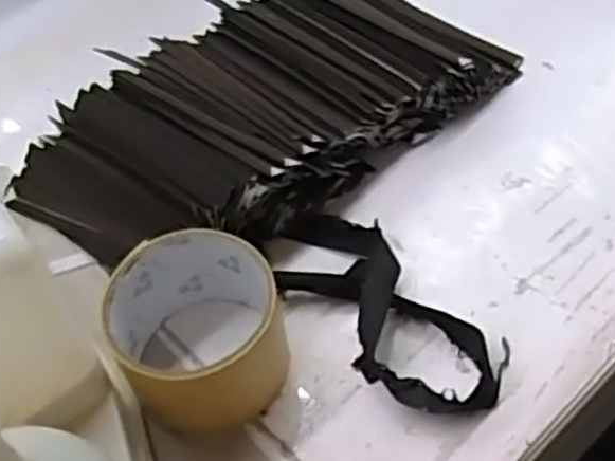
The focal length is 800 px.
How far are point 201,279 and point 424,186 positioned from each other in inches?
5.89

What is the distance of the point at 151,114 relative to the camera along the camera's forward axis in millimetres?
479

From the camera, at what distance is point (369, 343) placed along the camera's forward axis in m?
0.413

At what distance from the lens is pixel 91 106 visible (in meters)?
0.497

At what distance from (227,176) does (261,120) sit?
5.3 cm

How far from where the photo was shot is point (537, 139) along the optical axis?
507 millimetres

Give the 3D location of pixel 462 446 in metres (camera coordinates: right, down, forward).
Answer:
(0.075, 0.105, 0.387)

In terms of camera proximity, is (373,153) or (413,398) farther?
(373,153)

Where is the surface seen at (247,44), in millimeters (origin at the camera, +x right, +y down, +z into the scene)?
(-40, -122, 527)

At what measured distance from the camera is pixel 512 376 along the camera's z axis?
408 millimetres

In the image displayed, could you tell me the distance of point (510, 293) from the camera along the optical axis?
1.438 ft

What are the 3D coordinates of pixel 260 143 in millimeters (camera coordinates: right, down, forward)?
(-27, -50, 460)

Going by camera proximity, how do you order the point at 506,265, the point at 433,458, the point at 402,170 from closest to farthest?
the point at 433,458, the point at 506,265, the point at 402,170

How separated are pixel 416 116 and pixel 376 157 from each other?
1.45 inches

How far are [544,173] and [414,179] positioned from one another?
0.260 ft

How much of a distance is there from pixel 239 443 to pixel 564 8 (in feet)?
1.280

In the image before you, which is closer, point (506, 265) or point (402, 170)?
point (506, 265)

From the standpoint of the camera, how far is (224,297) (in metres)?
0.448

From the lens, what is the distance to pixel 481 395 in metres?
0.399

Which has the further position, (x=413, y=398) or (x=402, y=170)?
(x=402, y=170)

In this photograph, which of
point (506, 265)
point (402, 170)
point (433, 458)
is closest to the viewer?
point (433, 458)

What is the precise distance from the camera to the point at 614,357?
409 millimetres

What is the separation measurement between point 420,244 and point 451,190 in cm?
4.5
